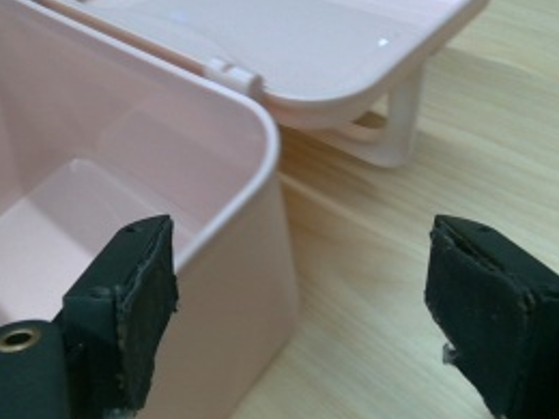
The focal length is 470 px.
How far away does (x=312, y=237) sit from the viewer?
26.5cm

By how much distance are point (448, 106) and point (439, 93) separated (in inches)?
0.52

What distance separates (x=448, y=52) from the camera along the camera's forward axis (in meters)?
0.340

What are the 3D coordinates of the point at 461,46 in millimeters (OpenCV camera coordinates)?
(130, -117, 342)

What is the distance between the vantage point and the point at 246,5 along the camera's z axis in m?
0.247

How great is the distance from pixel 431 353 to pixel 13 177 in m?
0.270

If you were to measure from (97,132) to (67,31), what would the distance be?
0.091 m

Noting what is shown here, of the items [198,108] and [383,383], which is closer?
[198,108]

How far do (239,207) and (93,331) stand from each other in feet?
0.206

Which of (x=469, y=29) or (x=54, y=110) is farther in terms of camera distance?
(x=469, y=29)

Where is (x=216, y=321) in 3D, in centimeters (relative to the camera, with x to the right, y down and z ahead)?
(-2.1, 3.7, 15.2)

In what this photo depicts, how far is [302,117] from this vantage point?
0.544 ft

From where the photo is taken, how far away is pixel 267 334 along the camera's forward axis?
19.9 centimetres

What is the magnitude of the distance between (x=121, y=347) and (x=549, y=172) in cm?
27.2

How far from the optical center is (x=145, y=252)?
0.271 ft

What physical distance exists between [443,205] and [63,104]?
0.230 m

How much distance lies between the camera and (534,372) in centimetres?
7.1

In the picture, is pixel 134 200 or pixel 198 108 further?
pixel 134 200

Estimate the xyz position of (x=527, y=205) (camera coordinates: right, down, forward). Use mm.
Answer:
(136, -2, 260)

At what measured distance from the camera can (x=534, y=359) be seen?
7.0 centimetres

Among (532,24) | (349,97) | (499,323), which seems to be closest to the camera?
(499,323)

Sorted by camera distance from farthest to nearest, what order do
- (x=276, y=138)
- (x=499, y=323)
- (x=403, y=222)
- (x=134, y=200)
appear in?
1. (x=134, y=200)
2. (x=403, y=222)
3. (x=276, y=138)
4. (x=499, y=323)

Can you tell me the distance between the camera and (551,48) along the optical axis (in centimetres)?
32.9
